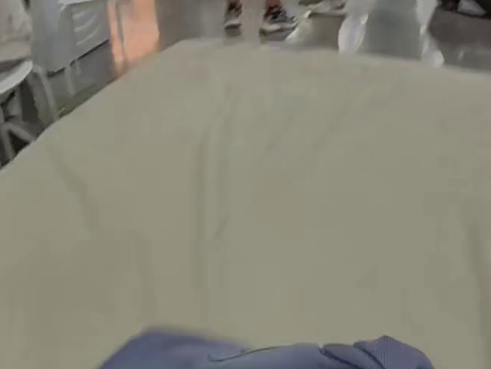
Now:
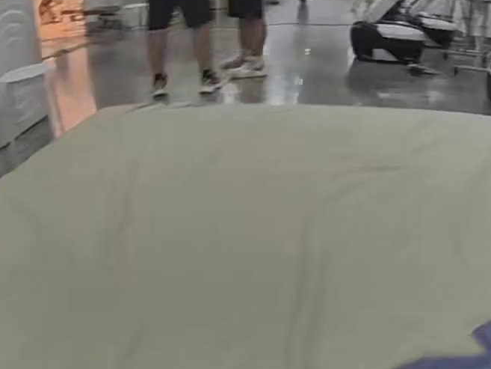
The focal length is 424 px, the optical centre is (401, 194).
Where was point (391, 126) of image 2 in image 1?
out of view
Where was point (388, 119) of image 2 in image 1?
out of view
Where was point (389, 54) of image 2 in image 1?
[478, 7]
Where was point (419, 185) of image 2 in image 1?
out of view
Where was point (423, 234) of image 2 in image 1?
out of view
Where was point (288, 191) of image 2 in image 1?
[436, 189]
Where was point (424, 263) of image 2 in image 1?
out of view
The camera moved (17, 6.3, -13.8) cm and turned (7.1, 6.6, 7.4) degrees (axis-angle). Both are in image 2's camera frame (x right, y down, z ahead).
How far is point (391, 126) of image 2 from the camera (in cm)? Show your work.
Same point in image 1: out of view, so can't triangulate
Estimated depth: about 101.0 cm
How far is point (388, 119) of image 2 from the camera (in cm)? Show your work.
Same point in image 1: out of view, so can't triangulate
Estimated depth: about 104.4 cm
